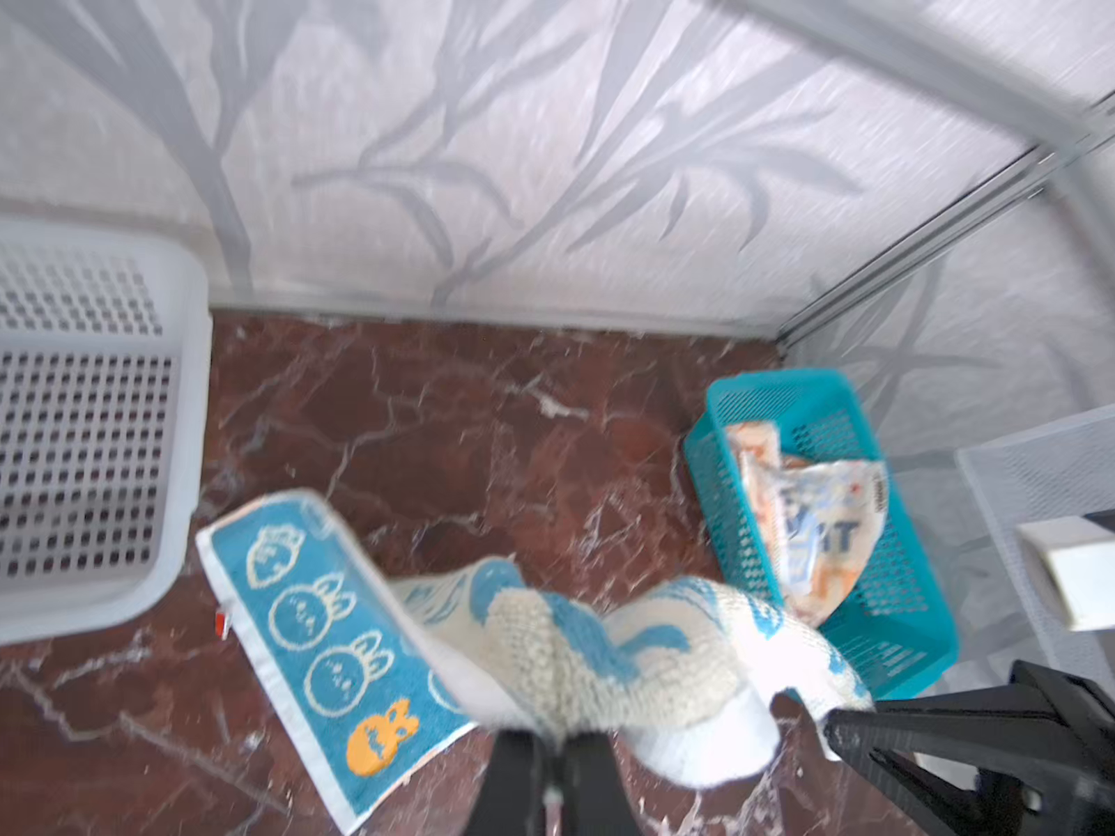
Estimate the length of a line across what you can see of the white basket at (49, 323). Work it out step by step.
Actual size ≈ 26.8 cm
Opposite edges: (49, 223), (49, 635)
Size in the image = 635 − 223 = 412 px
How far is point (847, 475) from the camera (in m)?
0.625
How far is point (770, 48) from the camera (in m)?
0.379
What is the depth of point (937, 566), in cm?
64.5
